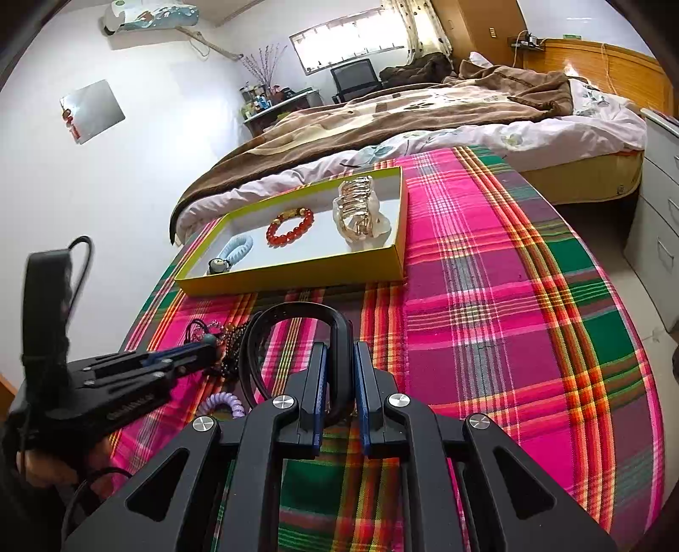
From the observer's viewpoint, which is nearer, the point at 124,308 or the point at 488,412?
the point at 488,412

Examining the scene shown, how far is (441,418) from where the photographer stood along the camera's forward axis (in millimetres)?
71

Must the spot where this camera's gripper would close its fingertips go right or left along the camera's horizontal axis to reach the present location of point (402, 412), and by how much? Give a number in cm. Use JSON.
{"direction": "right", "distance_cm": 1.8}

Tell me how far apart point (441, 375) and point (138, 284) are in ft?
5.078

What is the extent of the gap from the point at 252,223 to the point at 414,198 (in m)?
0.239

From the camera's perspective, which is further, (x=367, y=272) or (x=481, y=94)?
(x=481, y=94)

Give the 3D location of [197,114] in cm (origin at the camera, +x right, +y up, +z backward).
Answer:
(-115.3, 139.9, -158.2)

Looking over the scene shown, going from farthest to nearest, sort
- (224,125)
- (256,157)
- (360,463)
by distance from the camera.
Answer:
1. (224,125)
2. (256,157)
3. (360,463)

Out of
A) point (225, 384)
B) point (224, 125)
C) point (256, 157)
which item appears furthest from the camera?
point (224, 125)

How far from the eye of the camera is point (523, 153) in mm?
473

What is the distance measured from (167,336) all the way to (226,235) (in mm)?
182

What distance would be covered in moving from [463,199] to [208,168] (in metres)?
2.060

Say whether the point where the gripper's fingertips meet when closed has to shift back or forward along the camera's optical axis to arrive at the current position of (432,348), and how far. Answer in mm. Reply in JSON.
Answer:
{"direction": "forward", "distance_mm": 22}

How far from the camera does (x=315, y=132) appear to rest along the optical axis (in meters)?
0.949

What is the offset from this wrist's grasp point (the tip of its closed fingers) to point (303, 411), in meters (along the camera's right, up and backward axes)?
(-0.012, -0.003, 0.054)

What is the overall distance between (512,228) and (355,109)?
1.163 meters

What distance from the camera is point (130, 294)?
1.094 meters

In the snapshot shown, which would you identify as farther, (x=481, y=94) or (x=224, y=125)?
(x=224, y=125)

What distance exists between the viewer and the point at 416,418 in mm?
67

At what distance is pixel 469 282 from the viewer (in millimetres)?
173

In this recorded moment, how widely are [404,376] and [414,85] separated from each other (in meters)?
2.033

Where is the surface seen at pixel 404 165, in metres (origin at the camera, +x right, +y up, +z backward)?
(0.098, 0.176, -0.350)

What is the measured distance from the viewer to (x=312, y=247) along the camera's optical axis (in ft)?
0.890

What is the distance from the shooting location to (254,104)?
7.068 feet

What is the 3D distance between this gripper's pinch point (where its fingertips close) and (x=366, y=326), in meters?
0.056

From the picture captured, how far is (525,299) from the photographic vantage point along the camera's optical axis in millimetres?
143

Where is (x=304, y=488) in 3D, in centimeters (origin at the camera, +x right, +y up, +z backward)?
(-1.9, -11.4, -11.3)
